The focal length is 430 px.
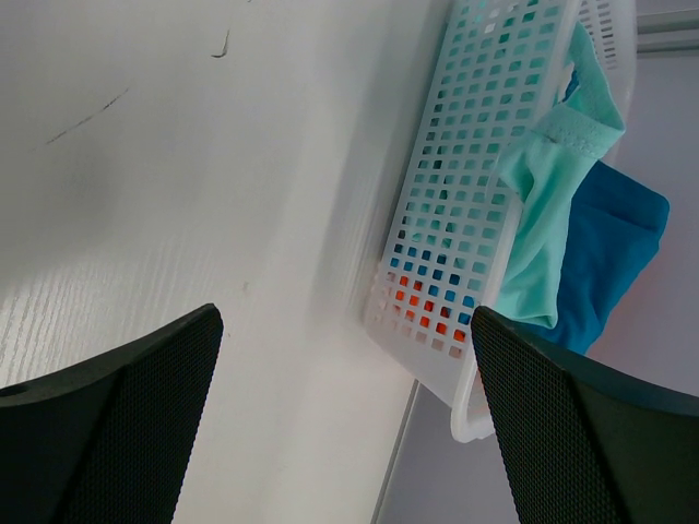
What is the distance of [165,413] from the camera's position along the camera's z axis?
0.346 ft

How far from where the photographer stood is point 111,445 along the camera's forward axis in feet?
0.27

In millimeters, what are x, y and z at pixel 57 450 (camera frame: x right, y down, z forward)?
(-47, 30, 67)

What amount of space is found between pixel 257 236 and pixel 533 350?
0.17 m

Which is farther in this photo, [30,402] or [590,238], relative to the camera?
[590,238]

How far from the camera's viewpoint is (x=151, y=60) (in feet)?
0.57

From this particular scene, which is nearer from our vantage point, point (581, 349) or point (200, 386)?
point (200, 386)

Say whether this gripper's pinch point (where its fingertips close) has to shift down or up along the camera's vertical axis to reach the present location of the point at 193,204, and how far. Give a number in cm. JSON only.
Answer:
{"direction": "up", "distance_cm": 4.5}

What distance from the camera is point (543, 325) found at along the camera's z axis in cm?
33.9

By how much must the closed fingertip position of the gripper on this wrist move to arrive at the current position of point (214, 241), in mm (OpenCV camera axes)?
(-66, -28, 67)

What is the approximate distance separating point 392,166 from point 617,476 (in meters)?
0.27

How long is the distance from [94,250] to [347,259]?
0.16 m

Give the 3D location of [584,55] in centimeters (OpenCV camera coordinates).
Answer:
(12.3, -10.8, 22.2)

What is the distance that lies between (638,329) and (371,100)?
0.33 meters

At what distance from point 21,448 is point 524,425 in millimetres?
100

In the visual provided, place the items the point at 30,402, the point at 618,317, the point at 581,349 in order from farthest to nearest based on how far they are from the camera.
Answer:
the point at 618,317
the point at 581,349
the point at 30,402

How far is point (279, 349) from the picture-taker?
0.27 metres

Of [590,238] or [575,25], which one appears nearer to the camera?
[575,25]

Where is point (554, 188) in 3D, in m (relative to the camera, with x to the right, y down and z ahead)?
(0.097, -0.035, 0.204)

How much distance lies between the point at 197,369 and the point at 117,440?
0.137 feet

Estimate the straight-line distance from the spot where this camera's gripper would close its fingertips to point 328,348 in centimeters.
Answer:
16.4

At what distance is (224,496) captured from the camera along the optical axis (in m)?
0.26

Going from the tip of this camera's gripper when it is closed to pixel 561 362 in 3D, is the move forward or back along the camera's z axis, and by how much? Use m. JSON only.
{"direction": "back", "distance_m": 0.057}

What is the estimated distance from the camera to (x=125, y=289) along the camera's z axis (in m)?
0.19

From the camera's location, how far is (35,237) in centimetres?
15.8

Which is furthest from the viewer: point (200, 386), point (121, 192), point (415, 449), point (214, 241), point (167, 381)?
point (415, 449)

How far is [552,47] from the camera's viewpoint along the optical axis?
0.767 feet
